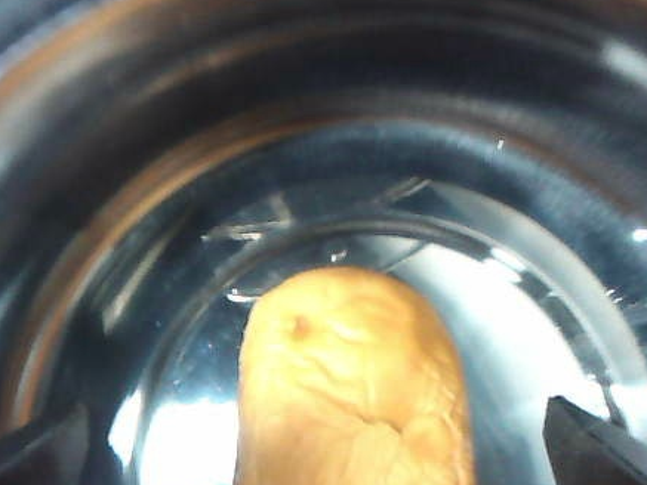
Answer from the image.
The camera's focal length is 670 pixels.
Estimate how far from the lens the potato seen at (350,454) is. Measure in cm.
Its depth is about 12.4 cm.
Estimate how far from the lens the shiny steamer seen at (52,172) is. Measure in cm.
Its depth is about 14.4 cm.
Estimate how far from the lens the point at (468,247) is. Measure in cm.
Its depth is about 19.6 cm.
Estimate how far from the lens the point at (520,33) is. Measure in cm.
Its depth is about 14.6 cm.
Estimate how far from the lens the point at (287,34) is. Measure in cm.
Its depth is about 15.0 cm.
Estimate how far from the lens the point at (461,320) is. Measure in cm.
Its depth is about 19.6 cm.
